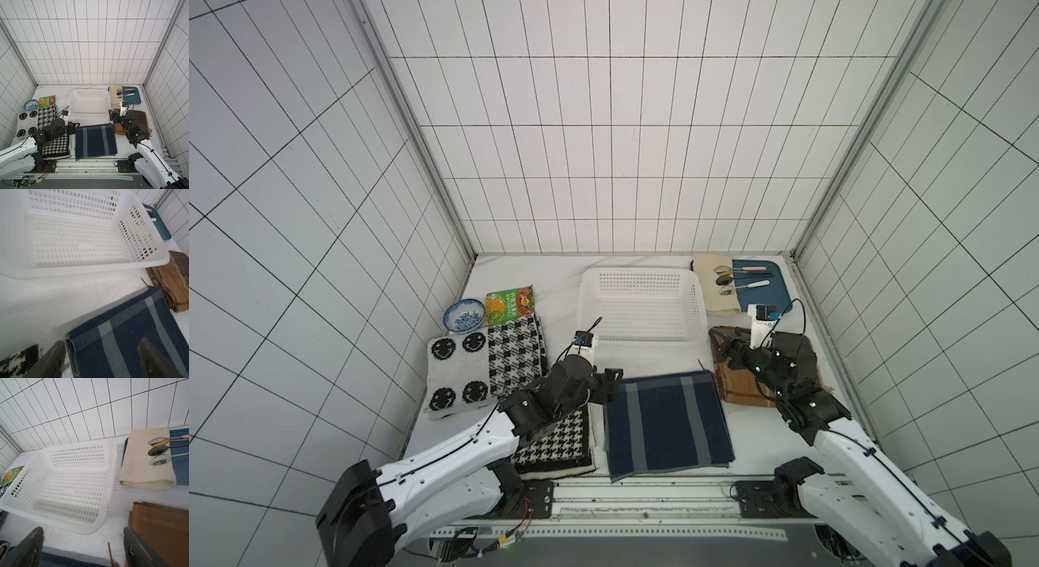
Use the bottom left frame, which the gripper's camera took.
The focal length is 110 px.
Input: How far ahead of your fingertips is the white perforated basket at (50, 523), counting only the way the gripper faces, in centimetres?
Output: It's 9.7 centimetres.
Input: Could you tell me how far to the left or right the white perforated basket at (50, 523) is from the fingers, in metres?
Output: Estimate: 0.075 metres to the left.
